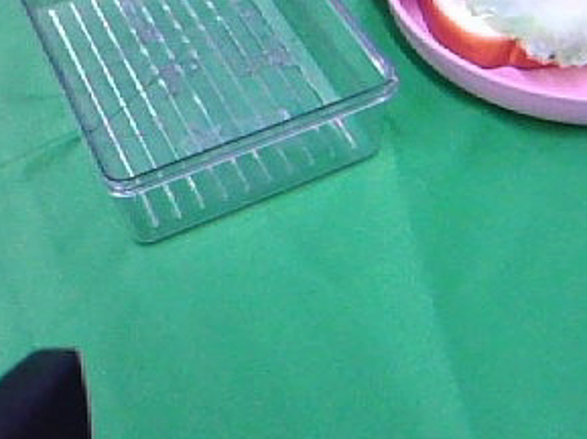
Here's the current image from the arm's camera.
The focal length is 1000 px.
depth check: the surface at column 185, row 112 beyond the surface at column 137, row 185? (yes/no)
yes

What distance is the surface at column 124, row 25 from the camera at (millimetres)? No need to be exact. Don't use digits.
five hundred twenty-eight millimetres

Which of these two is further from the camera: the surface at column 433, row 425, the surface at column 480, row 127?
the surface at column 480, row 127

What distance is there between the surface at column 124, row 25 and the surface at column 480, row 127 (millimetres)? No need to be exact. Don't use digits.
one hundred ninety-five millimetres

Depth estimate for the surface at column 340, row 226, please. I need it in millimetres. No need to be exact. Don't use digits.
four hundred forty-one millimetres

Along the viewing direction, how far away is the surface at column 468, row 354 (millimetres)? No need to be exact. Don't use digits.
four hundred one millimetres

